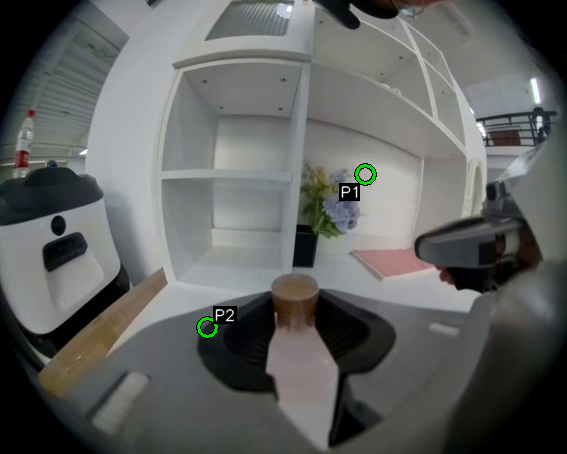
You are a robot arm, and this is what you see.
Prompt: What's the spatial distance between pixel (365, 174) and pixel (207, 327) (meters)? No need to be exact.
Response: 0.64 meters

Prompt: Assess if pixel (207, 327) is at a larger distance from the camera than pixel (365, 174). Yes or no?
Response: No

